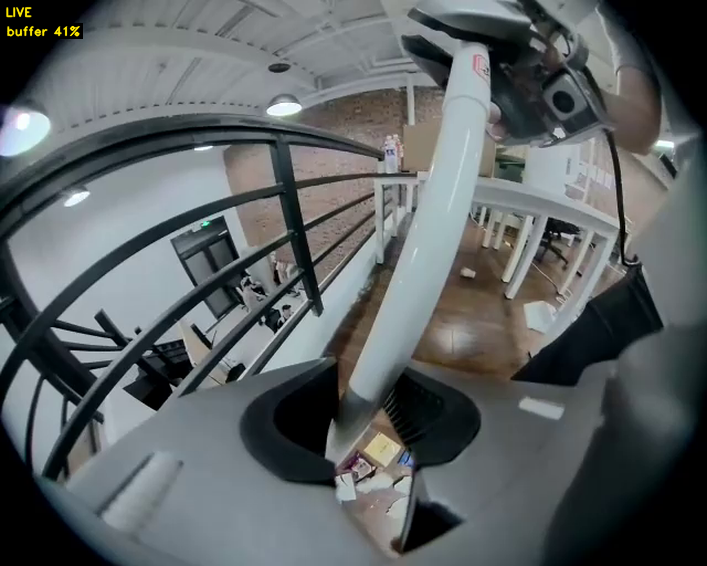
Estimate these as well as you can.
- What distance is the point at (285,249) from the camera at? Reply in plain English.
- It's roughly 4.95 m from the lens.
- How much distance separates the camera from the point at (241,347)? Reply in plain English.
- 3.39 m, roughly.
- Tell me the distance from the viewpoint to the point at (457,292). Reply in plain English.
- It's about 1.08 m away.
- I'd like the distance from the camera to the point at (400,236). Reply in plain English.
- That's 2.04 m.
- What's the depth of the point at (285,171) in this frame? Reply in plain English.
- The point at (285,171) sits about 0.50 m away.
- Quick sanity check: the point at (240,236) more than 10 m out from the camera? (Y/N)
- N
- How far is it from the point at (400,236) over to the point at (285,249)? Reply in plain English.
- About 4.01 m.
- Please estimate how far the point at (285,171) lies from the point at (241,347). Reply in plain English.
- About 4.33 m apart.
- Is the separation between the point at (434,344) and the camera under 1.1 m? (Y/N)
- Y
